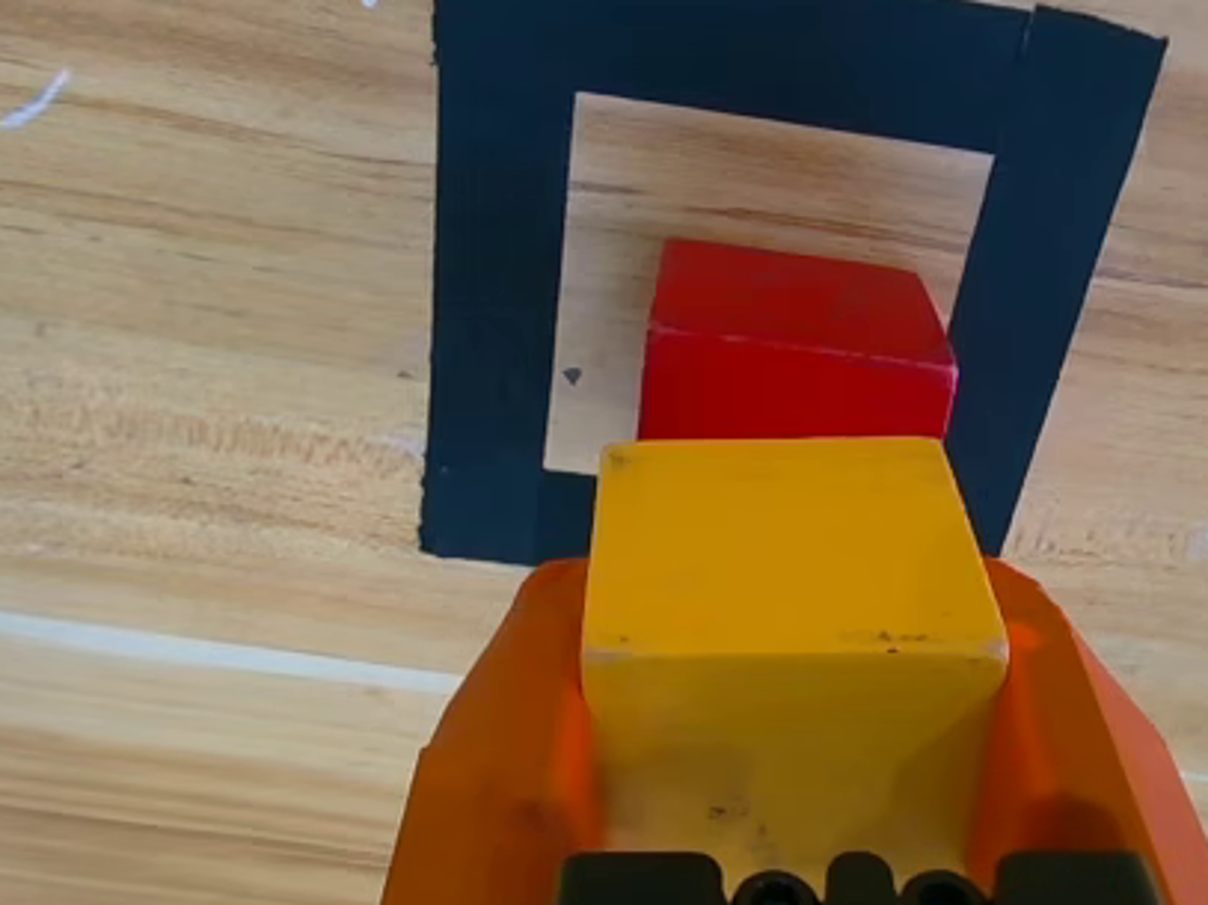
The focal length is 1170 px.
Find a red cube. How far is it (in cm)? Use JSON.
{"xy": [793, 339], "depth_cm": 14.5}
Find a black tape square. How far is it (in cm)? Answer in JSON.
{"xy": [506, 244], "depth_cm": 18.0}
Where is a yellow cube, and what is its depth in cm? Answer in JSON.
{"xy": [793, 603], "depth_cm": 12.0}
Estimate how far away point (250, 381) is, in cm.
19.2
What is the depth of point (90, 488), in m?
0.203
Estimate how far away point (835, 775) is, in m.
0.125
